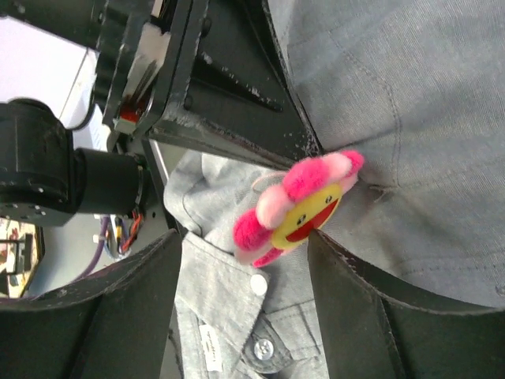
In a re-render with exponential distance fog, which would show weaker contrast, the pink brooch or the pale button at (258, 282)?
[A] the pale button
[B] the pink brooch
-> [A] the pale button
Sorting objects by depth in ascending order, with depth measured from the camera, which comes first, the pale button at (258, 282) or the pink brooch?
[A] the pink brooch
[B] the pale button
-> [A] the pink brooch
